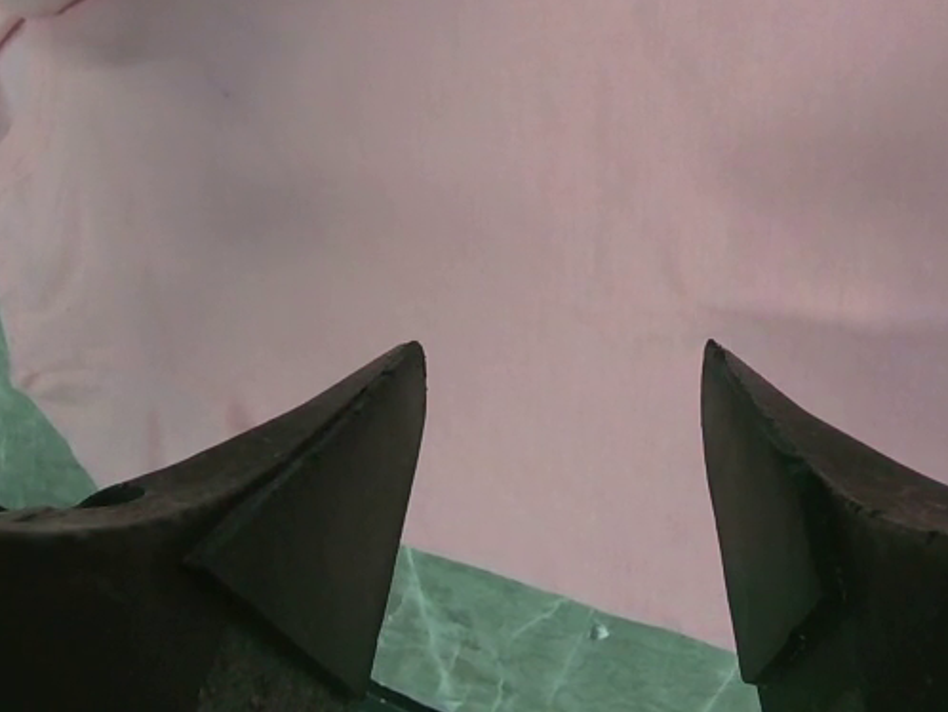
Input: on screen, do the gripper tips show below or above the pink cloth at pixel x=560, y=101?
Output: below
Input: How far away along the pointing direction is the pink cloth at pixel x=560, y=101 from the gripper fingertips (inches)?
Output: 4.4in
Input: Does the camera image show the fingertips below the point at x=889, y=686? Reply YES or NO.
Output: NO
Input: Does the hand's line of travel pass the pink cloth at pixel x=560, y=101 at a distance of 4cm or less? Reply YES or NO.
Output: YES
